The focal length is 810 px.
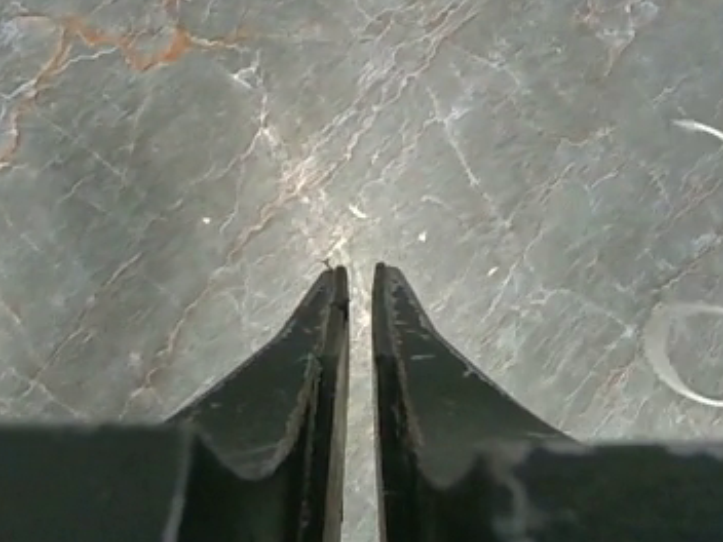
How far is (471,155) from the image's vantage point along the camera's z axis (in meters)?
0.24

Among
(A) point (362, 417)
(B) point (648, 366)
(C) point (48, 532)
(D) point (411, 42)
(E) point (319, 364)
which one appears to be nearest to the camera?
(C) point (48, 532)

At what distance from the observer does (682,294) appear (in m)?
0.27

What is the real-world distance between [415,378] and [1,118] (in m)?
0.14

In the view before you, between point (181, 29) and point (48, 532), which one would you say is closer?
point (48, 532)

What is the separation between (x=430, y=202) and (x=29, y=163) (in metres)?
0.11

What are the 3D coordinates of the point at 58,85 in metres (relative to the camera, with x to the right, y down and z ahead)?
(-0.074, -0.045, 0.192)

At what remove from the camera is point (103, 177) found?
200 millimetres

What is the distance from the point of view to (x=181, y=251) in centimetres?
21.0

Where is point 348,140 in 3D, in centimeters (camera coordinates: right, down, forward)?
(-0.4, -3.6, 22.1)

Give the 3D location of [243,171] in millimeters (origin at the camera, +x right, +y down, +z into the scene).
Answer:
(-31, -27, 212)

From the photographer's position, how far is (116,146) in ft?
0.66

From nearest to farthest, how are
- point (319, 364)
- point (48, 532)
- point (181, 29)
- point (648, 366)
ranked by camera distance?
point (48, 532) → point (319, 364) → point (181, 29) → point (648, 366)

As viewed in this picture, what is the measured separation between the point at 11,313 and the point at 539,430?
0.511 ft

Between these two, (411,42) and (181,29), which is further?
(411,42)

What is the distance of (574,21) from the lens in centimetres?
24.2

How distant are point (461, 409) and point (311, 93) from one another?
0.14 m

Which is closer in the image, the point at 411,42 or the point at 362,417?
the point at 411,42

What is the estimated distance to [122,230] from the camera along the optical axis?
0.668 ft

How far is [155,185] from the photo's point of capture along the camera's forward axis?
205 mm

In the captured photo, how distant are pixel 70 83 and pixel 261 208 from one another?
0.06 metres

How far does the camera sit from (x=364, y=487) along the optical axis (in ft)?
0.81

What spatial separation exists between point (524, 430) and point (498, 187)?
6.63 inches
